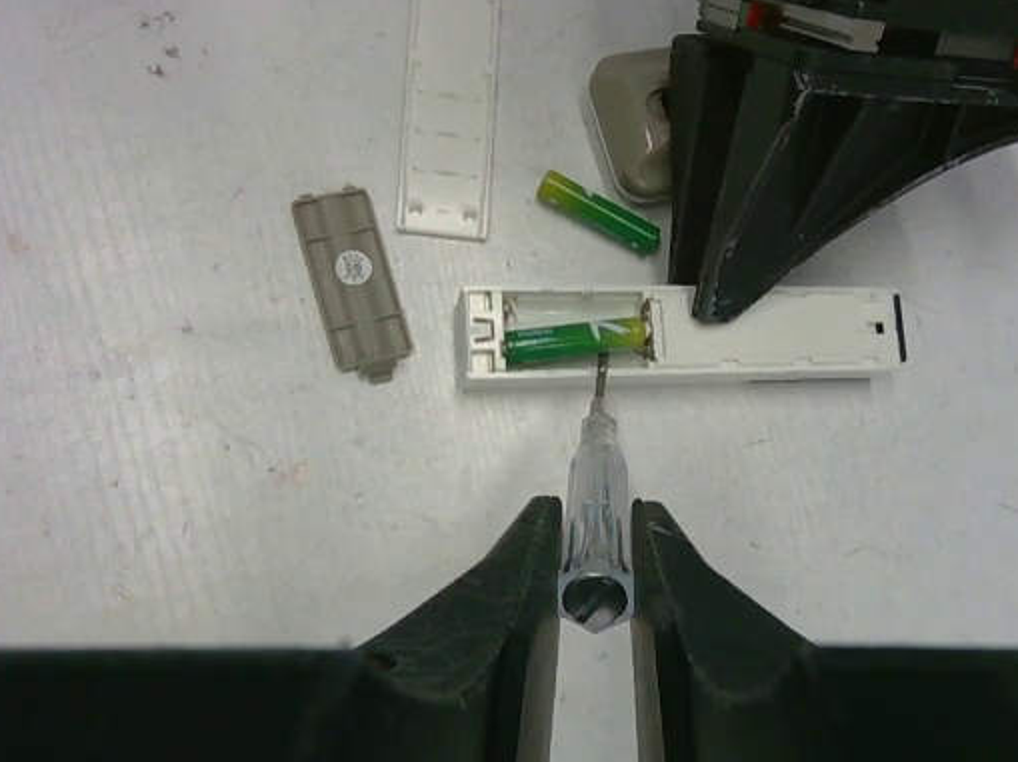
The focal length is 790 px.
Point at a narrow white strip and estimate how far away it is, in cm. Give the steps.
Pixel: (449, 99)
Edges: (406, 89), (494, 94)
Span in pixels = sqrt((494 - 406)^2 + (94 - 89)^2) = 88 px
True span ≈ 2.9 cm
Distance from the camera = focal length * true span / span in pixels = 790 * 2.9 / 88 = 26.0 cm
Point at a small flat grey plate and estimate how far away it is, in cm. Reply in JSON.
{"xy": [353, 281], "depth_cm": 24.5}
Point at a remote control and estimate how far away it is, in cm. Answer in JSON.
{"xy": [775, 331], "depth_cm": 25.6}
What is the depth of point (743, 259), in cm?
23.3
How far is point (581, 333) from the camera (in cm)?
23.6
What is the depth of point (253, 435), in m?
0.234
